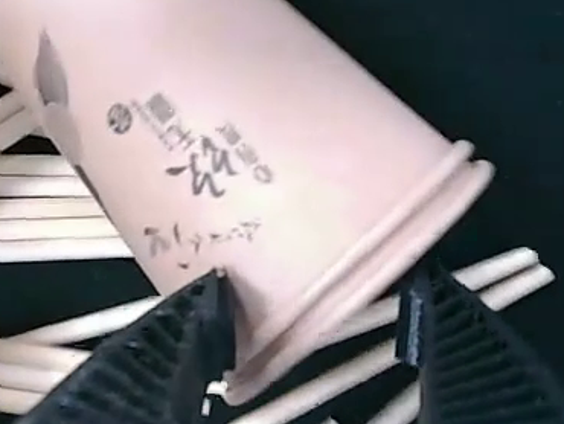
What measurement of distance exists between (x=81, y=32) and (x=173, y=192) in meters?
0.041

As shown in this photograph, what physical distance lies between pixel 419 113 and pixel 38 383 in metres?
0.128

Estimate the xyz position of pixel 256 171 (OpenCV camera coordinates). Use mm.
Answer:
(-5, -8, 136)

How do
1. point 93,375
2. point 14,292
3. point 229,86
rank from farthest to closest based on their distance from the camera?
point 14,292 → point 229,86 → point 93,375

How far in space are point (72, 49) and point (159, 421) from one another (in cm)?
8.9

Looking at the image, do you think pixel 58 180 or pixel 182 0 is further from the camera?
pixel 58 180

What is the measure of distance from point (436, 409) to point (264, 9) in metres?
0.093

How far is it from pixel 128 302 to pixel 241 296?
6.3cm

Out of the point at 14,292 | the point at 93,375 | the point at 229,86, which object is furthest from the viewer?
the point at 14,292

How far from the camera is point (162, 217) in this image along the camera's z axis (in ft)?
0.475

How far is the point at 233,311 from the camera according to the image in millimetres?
133

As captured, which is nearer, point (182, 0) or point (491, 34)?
point (182, 0)

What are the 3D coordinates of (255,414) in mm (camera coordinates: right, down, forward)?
(-7, 55, 188)

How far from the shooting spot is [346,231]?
13.0cm

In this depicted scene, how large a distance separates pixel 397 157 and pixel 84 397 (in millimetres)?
71

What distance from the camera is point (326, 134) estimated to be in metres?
0.135

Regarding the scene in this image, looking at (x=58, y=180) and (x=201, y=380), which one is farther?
(x=58, y=180)

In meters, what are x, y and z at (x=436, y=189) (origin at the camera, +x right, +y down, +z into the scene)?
(0.029, -0.004, 0.131)

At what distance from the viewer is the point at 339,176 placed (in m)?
0.132

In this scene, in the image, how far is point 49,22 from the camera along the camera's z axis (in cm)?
15.2

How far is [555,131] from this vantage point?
0.673 ft

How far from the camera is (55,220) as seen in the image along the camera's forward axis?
186 millimetres

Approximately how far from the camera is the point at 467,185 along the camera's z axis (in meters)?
0.134
